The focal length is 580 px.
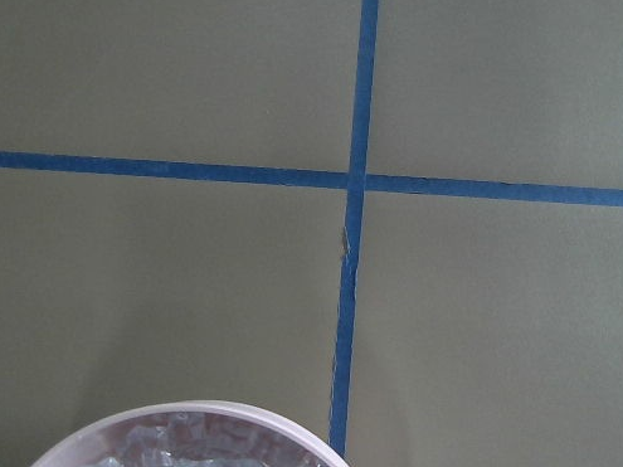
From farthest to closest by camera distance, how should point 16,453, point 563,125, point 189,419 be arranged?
point 16,453, point 563,125, point 189,419

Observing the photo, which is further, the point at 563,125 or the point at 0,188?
the point at 0,188

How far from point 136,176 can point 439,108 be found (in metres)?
0.192

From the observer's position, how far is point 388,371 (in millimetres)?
349

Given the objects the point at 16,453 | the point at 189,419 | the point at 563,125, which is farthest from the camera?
the point at 16,453

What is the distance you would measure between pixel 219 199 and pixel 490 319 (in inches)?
7.10

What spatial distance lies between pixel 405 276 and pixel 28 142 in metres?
0.251

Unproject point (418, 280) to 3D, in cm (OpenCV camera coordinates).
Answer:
(6.5, 2.8, 35.0)

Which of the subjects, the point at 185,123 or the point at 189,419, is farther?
the point at 185,123

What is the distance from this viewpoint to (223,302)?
1.183 ft

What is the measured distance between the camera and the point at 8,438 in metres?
0.371

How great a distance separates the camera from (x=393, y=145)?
35.4cm

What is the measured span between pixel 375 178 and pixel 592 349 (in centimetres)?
16.5

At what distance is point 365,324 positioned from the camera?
1.154 feet

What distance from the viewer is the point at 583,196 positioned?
34.2cm

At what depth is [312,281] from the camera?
356 mm

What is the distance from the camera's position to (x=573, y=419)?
13.30 inches

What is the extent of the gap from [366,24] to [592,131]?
0.151 metres

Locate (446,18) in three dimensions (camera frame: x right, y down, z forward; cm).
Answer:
(8.2, -13.1, 35.3)

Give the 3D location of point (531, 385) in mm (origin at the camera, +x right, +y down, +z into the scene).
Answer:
(132, 91, 341)

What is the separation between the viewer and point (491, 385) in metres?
0.343

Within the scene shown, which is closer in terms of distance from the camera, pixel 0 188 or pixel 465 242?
pixel 465 242

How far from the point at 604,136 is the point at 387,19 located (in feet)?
0.489
